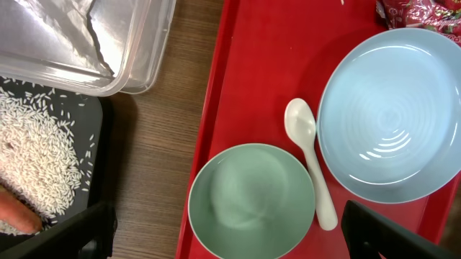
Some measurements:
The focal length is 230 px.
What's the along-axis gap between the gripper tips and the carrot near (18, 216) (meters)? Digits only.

0.097

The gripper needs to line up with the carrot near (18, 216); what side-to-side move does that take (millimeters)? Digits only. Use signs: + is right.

-211

